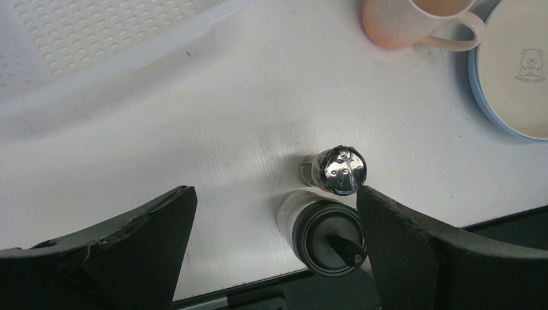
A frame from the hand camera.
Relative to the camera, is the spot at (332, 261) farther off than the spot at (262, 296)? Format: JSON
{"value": false}
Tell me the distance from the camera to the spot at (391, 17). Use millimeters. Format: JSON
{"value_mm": 293}
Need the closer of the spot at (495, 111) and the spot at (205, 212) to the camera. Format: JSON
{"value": "spot at (205, 212)"}
